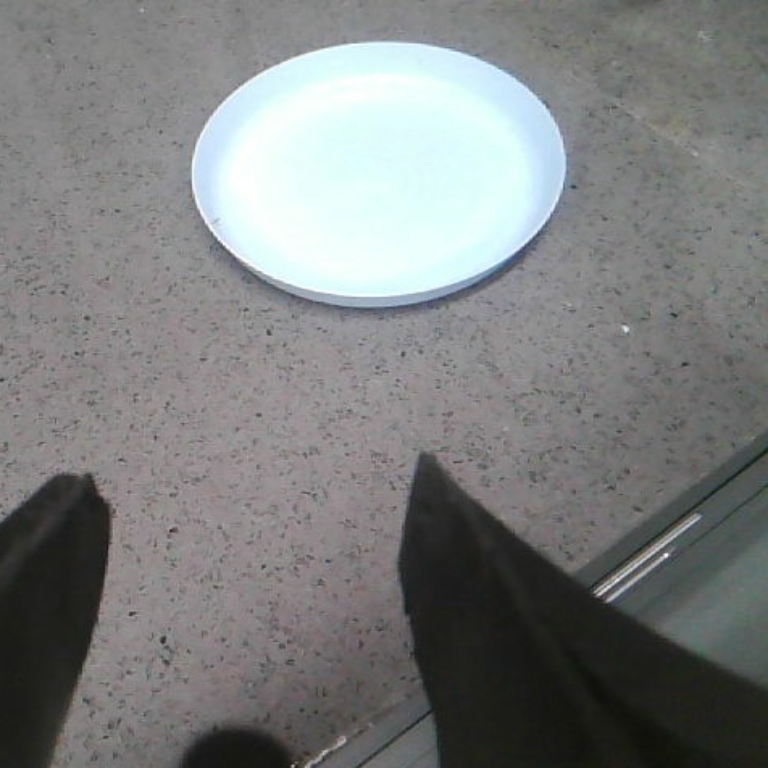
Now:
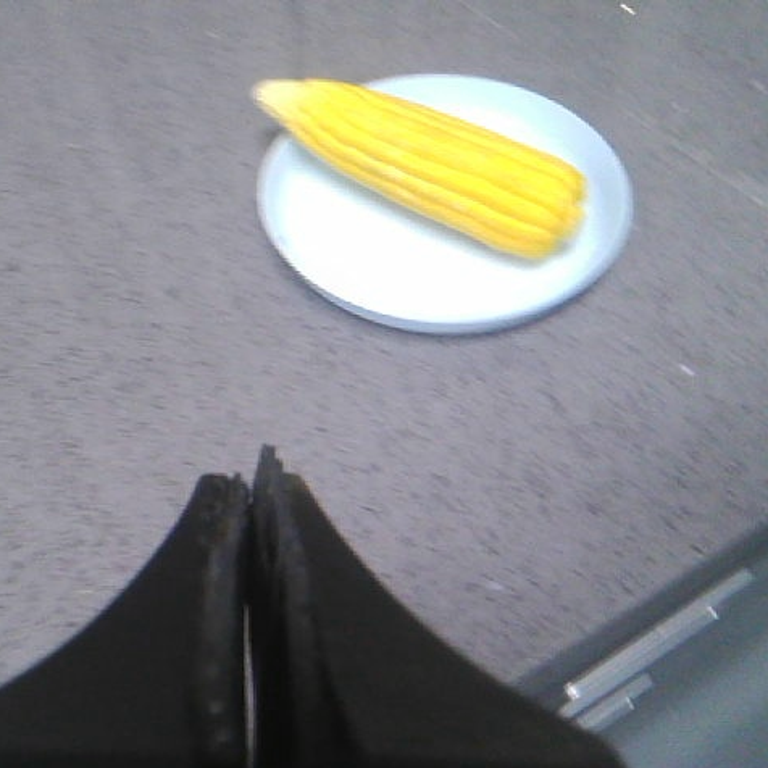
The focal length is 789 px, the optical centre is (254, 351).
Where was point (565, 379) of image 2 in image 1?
[504, 347]
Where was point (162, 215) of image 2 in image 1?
[90, 201]
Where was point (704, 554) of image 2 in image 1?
[644, 513]
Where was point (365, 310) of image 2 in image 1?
[299, 288]
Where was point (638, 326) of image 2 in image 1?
[576, 288]
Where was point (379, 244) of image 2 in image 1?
[314, 219]
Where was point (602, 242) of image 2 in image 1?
[538, 204]
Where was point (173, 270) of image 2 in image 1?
[103, 258]
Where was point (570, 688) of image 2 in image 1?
hidden
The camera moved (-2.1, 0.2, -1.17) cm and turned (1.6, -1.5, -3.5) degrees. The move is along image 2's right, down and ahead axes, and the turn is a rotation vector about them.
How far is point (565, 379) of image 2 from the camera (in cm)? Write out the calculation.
Match in image 1: (504, 347)
Lens distortion: small
Corrected for the turn = (504, 347) rotated by (-1.6, 1.5, 3.5) degrees = (526, 385)
Disparity in x = 526 − 565 = -39 px
Pixels from centre = 526 − 254 = 272 px
Depth = (focal length × move right − pixels from centre × move ahead) / disparity = (789 × (-2.1) − 272 × (-1.17)) / (-39) = (-1656.9 − (-318.24)) / (-39) = -1338.66 / (-39) = 34.3 cm
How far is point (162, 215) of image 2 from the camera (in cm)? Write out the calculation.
Match in image 1: (90, 201)
Lens distortion: small
Corrected for the turn = (90, 201) rotated by (-1.6, 1.5, 3.5) degrees = (121, 215)
Disparity in x = 121 − 162 = -41 px
Pixels from centre = 121 − 254 = -133 px
Depth = (focal length × move right − pixels from centre × move ahead) / disparity = (789 × (-2.1) − (-133) × (-1.17)) / (-41) = (-1656.9 − 155.61) / (-41) = -1812.51 / (-41) = 44.2 cm
